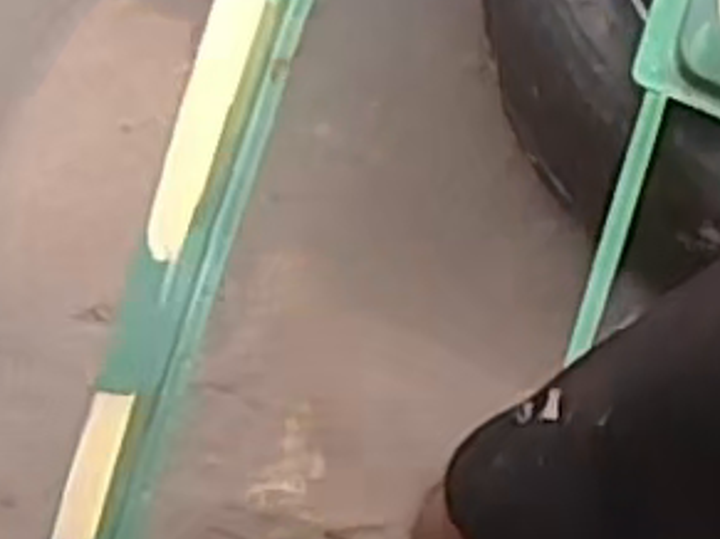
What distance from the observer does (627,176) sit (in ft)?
3.48

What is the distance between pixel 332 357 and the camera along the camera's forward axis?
1.28 m

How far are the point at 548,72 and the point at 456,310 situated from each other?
23.8cm

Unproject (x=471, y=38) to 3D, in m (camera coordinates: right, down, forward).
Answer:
(0.108, -0.224, 1.404)

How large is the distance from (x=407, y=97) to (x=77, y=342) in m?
0.38

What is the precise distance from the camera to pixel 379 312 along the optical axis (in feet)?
4.27

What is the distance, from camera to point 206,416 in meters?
1.24

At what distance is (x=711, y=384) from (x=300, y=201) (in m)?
0.83

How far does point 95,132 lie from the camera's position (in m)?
1.36

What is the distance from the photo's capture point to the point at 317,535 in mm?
1210

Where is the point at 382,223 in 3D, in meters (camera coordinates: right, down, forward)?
(0.021, -0.042, 1.344)

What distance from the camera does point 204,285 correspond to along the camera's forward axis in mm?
1061

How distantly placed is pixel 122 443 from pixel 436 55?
21.74 inches

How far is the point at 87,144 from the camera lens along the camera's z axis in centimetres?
135.4

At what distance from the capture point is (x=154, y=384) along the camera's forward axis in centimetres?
104.1

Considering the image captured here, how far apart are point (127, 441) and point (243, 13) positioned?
0.34 metres

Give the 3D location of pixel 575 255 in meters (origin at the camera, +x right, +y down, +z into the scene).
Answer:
(0.196, -0.013, 1.323)
